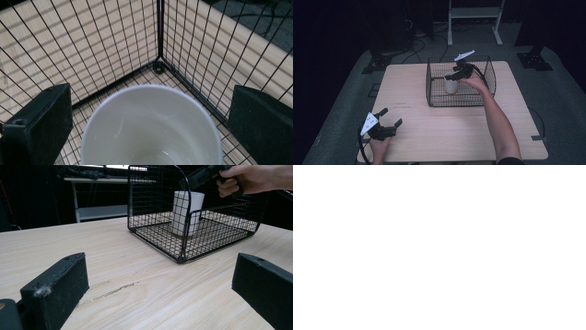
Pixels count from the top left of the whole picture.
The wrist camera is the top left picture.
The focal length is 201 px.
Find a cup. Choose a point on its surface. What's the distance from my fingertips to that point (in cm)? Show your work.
Where the fingertips would meet: pixel (146, 90), depth ≈ 11.2 cm
Cup: pixel (152, 138), depth ≈ 16.3 cm
Ahead = object depth - fingertip depth = 16.3 - 11.2 = 5.1 cm
Right of the fingertips ≈ 0.9 cm
Down from the fingertips ≈ 4.2 cm
Distance = sqrt(ahead^2 + right^2 + down^2) = sqrt(5.1^2 + 0.9^2 + 4.2^2) = 6.7 cm
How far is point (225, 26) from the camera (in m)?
0.294
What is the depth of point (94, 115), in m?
0.114
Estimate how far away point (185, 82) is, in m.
0.247
